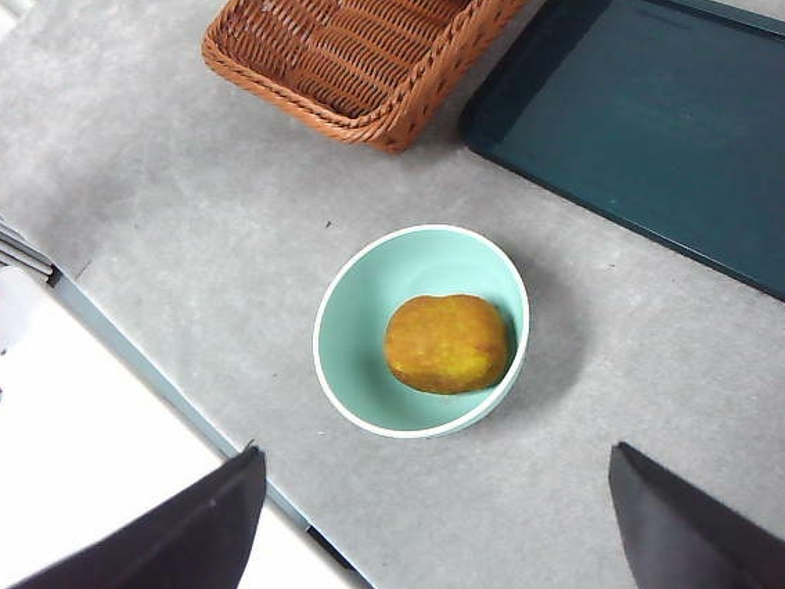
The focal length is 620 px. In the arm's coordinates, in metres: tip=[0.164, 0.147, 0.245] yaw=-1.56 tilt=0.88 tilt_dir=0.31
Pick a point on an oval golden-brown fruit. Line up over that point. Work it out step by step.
Oval golden-brown fruit: at (446, 344)
Going straight down, the gripper lands at: (583, 562)
Offset right in the picture: about -0.055 m
Offset up in the picture: about 0.104 m
Picture right, in the arm's axes = (cos(yaw), sin(yaw)) = (cos(-1.56), sin(-1.56)) = (0.011, -1.000)
Picture up, in the arm's axes = (-sin(yaw), cos(yaw)) = (1.000, 0.011)
Move = offset right * picture right + offset up * picture up = -0.055 * (0.011, -1.000) + 0.104 * (1.000, 0.011) = (0.103, 0.056) m
New position = tip + move = (0.164, 0.147) + (0.103, 0.056) = (0.267, 0.203) m
Distance to move = sqrt(0.103^2 + 0.056^2) = 0.117 m
Already lined up (within 0.02 m)? 0.117 >= 0.02, so no
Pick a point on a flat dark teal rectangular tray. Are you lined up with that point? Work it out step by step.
Flat dark teal rectangular tray: at (676, 137)
Going straight down, the gripper lands at: (583, 562)
Offset right in the picture: about 0.080 m
Offset up in the picture: about 0.238 m
Picture right, in the arm's axes = (cos(yaw), sin(yaw)) = (cos(-1.56), sin(-1.56)) = (0.011, -1.000)
Picture up, in the arm's axes = (-sin(yaw), cos(yaw)) = (1.000, 0.011)
Move = offset right * picture right + offset up * picture up = 0.080 * (0.011, -1.000) + 0.238 * (1.000, 0.011) = (0.239, -0.077) m
New position = tip + move = (0.164, 0.147) + (0.239, -0.077) = (0.403, 0.070) m
Distance to move = sqrt(0.239^2 + (-0.077)^2) = 0.251 m
Lined up (within 0.02 m)? 0.251 >= 0.02, so no
